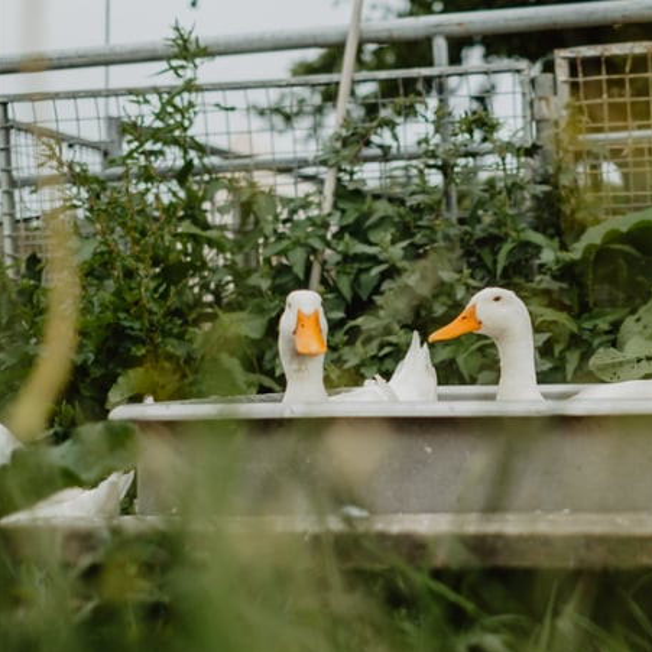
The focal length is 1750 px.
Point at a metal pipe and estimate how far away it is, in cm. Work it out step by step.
Location: (444, 125)
Edges: (438, 35), (451, 220)
Size in the image = √((451 − 438)² + (220 − 35)²) = 185 px
Real size ≈ 33.5 cm
Depth = focal length × real size ÷ size in the image = 1750 × 33.5 ÷ 185 = 316.9 cm
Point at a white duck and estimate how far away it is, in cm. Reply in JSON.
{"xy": [522, 366], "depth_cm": 240.7}
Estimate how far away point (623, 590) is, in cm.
184.7
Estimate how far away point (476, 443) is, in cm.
196.3
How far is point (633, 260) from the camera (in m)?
2.906
